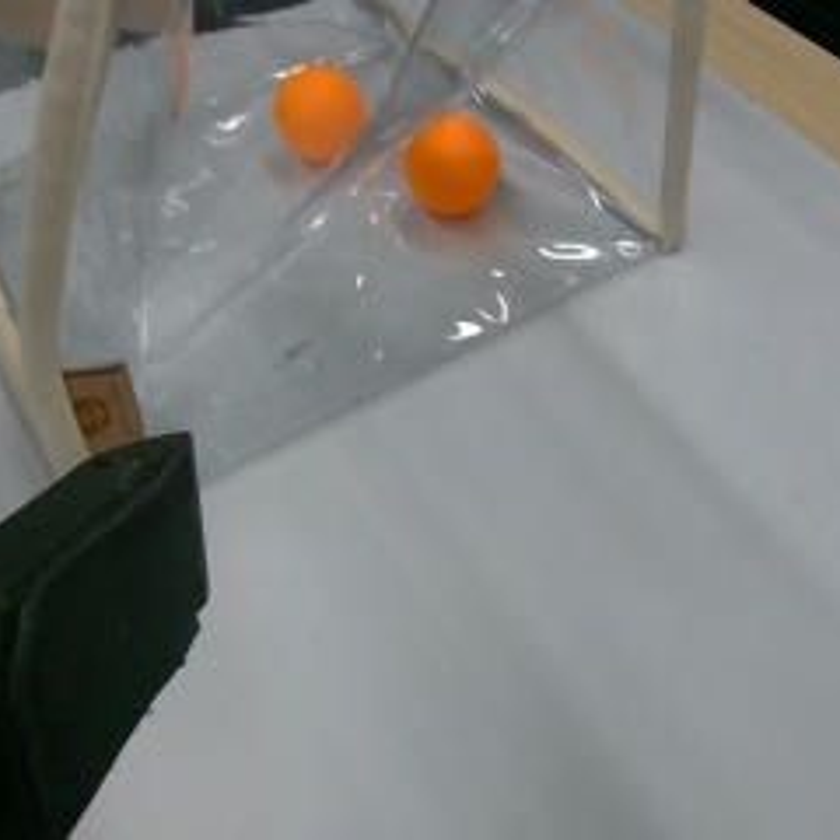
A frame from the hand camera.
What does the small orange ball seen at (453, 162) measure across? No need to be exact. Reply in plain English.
The small orange ball seen at (453, 162) measures 37 mm across.
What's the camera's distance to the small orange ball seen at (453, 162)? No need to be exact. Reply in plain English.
In camera coordinates, the small orange ball seen at (453, 162) has a depth of 304 mm.
